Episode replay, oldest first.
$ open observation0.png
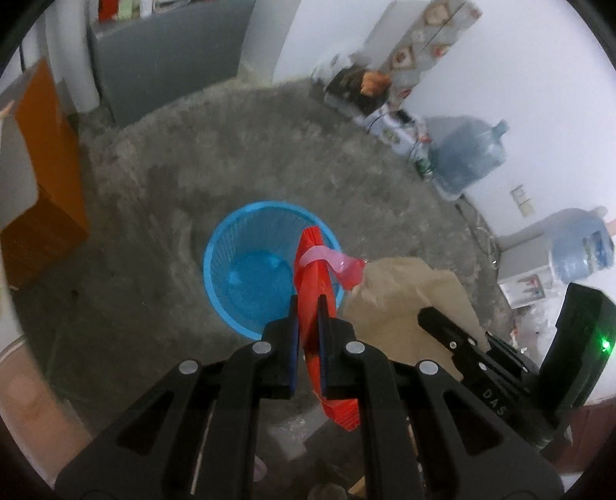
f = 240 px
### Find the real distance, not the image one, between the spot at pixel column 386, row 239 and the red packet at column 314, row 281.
0.711 m

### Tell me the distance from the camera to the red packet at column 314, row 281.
0.123 m

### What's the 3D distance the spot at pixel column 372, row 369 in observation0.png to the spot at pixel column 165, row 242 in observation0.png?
0.621 m

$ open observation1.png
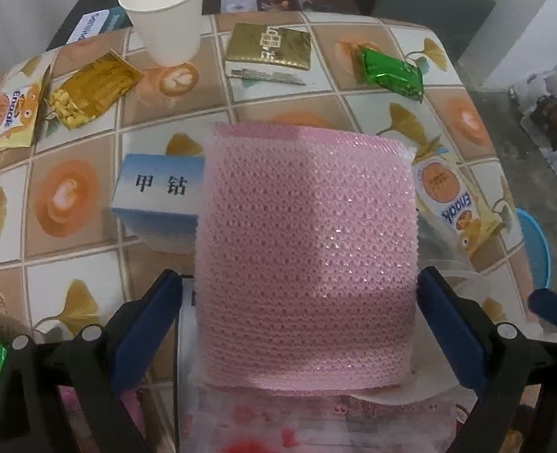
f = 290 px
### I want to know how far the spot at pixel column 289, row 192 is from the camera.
0.103 m

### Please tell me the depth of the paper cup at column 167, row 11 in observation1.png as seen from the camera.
0.163 m

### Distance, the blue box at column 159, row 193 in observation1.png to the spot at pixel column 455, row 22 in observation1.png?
1.096 m

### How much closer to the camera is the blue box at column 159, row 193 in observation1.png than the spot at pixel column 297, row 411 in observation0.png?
0.393 m

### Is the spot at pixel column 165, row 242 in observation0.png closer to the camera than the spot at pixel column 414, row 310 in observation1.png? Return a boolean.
false

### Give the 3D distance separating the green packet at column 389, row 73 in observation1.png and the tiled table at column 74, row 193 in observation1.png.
0.294 m

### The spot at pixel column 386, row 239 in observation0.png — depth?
0.784 m

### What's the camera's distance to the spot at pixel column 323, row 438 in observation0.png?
0.507 m

